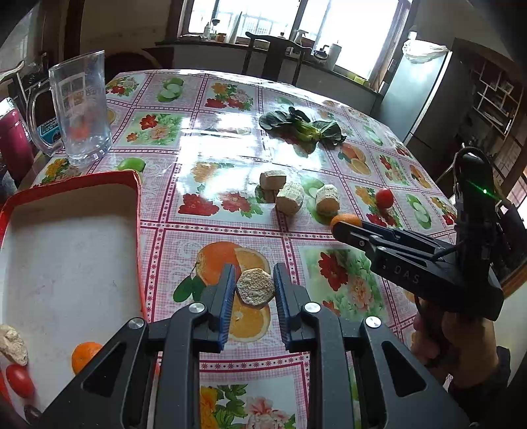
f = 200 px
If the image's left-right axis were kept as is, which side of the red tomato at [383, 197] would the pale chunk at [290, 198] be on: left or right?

Left

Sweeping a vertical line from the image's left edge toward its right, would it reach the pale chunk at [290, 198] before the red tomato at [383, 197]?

Yes

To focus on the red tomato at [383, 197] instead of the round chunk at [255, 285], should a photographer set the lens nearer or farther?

Farther

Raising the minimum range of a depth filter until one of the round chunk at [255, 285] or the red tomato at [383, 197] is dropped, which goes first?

The round chunk

